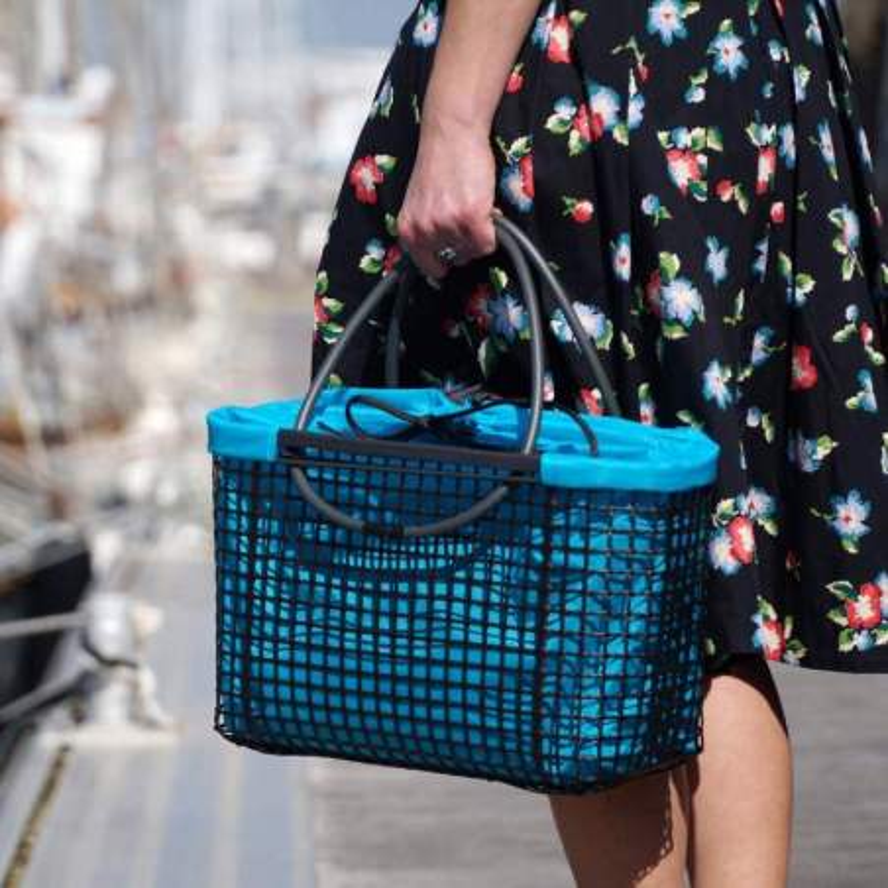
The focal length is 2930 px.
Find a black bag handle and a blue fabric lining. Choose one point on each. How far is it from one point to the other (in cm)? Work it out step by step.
Black bag handle: pixel (346, 340), depth ≈ 203.5 cm
Blue fabric lining: pixel (496, 431), depth ≈ 202.7 cm
Gap in the image plane ≈ 12.1 cm
Depth gap = 203.5 - 202.7 = 0.8 cm
Straight-line distance = √(gap in the image plane² + depth gap²) = √(12.1² + 0.8²) = 12.1 cm
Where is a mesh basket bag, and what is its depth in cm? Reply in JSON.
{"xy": [460, 576], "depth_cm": 191.6}
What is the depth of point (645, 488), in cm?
188.0
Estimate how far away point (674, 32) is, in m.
2.04
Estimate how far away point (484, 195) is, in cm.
199.7
